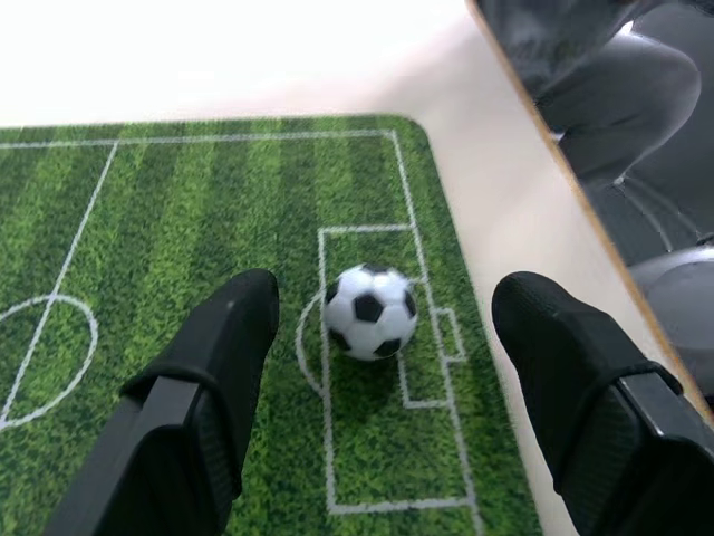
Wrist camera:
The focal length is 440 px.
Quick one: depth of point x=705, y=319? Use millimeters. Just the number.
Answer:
279
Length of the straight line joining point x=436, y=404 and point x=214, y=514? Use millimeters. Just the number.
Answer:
54
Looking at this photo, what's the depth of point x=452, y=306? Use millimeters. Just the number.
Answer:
119
